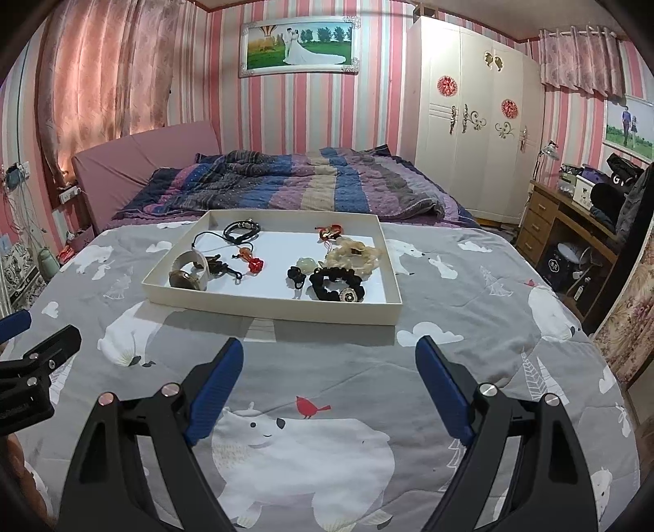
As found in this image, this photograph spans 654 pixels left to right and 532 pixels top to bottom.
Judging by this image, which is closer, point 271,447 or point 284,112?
point 271,447

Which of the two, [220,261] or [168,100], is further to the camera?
[168,100]

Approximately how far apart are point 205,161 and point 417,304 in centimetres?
230.1

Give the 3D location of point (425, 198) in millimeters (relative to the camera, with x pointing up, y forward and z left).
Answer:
(337, 1115, -468)

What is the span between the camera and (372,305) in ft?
0.845

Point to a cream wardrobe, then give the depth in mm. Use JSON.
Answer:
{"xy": [474, 131], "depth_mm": 1894}

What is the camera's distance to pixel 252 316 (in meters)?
0.277

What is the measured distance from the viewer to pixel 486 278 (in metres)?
0.349

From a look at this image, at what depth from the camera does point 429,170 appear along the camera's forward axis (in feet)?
7.143

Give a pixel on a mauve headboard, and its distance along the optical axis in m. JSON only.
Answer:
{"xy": [143, 158], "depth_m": 1.409}

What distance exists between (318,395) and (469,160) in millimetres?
2637

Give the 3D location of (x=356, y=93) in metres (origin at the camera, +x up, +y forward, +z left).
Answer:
(1.929, 2.276, -0.312)

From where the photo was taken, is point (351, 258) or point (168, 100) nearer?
point (351, 258)

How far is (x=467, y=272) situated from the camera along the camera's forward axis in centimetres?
36.2

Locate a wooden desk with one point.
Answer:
[572, 221]

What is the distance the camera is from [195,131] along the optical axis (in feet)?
6.944

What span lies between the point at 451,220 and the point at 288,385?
3.849ft

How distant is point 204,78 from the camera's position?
6.870 feet

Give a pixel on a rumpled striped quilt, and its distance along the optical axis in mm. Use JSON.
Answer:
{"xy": [311, 180], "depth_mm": 1478}

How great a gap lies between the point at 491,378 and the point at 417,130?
2375 millimetres

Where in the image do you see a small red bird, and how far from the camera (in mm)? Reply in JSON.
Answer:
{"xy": [311, 407], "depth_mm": 193}

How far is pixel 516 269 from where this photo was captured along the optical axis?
1.233 feet

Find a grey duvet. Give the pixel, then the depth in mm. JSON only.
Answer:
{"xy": [368, 368], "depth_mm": 229}
